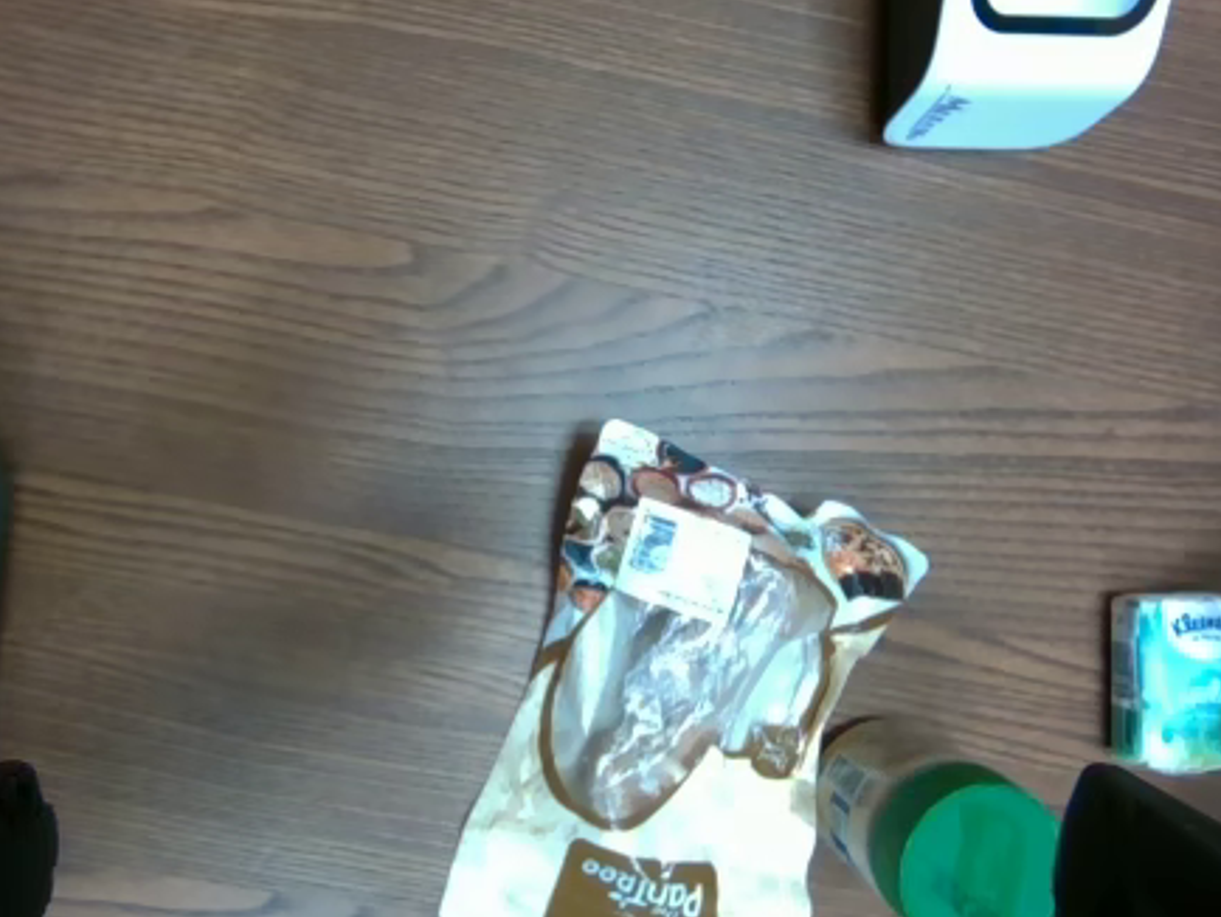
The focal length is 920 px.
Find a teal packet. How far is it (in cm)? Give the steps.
Location: (1180, 634)
Edge pixels: (1183, 594), (1183, 772)
Size in pixels = 772 - 594 = 178 px
Real size ~ 7.6 cm
Distance = focal length * real size / size in pixels = 920 * 7.6 / 178 = 39.3 cm
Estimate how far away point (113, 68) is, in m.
0.375
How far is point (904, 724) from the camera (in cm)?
41.1
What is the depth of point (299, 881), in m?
0.395
